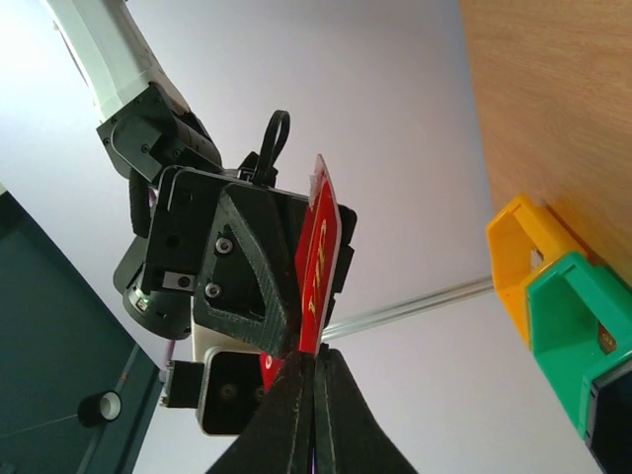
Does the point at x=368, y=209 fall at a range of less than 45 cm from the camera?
nope

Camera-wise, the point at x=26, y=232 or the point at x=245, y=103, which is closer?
The nearer one is the point at x=245, y=103.

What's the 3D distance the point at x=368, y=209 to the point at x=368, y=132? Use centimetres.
About 16.5 cm.

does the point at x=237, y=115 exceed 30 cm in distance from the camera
yep

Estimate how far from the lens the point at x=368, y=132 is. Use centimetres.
Around 71.0 cm.

